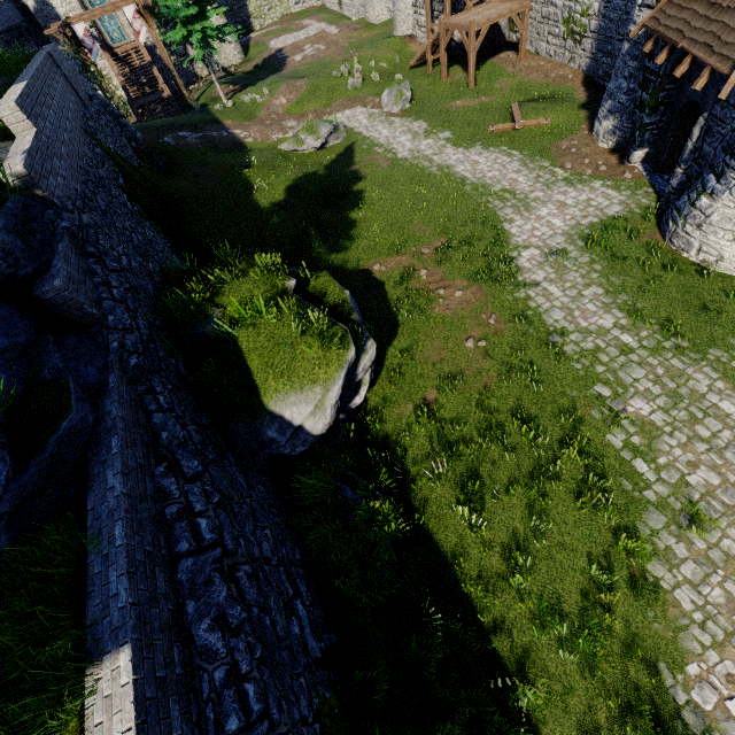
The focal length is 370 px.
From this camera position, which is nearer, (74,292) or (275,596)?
(275,596)

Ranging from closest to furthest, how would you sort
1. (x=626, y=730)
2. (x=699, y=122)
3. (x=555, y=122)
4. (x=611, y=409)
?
(x=626, y=730) < (x=611, y=409) < (x=699, y=122) < (x=555, y=122)

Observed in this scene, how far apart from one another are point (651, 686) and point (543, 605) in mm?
1904

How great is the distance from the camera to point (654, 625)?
22.5ft

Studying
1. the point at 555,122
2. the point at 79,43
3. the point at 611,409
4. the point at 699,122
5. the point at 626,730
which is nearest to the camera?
the point at 626,730

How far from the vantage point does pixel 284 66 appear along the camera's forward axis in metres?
36.3

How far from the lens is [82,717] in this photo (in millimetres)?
3828

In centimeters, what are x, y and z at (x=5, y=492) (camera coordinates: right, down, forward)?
(-413, 142, 419)

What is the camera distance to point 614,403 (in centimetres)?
954

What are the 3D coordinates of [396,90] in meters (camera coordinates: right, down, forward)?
(1.92, -18.21, 24.12)

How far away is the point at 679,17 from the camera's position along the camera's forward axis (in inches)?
448

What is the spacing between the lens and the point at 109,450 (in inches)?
223

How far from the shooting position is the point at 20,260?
20.7ft

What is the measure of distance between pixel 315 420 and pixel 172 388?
3129 millimetres

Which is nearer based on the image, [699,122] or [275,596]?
[275,596]

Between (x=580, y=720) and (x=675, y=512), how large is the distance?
4.44 meters

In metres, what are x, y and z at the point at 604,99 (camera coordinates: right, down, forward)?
(10.68, -12.07, 16.55)

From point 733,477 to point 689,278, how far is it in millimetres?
6518

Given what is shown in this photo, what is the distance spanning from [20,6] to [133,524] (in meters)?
51.7

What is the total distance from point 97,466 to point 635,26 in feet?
73.5

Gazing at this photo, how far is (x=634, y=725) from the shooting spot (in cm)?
618

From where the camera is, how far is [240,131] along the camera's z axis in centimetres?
2647

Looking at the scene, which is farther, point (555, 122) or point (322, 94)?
point (322, 94)
